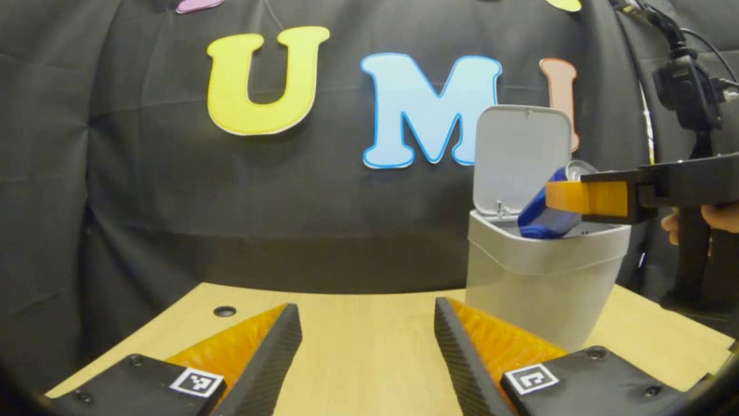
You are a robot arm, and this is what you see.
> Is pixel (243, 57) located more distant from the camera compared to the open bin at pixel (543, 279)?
Yes
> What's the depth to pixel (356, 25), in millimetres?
660
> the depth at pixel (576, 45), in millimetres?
667
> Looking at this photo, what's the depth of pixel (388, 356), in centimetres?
49.8
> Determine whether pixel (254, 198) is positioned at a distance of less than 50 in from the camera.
Yes
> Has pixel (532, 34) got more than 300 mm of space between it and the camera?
Yes
